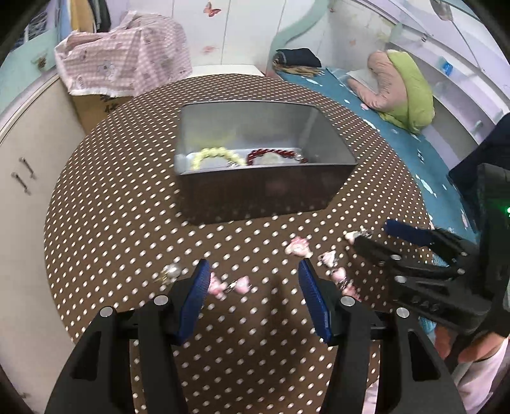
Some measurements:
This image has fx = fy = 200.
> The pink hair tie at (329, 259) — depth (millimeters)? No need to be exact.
About 166 millimetres.
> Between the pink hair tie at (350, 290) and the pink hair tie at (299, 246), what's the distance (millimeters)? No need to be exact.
They're about 63 millimetres apart.
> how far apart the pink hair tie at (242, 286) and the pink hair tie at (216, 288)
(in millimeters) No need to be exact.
Around 20 millimetres.
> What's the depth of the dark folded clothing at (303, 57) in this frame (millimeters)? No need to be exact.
I'd say 1087 millimetres.
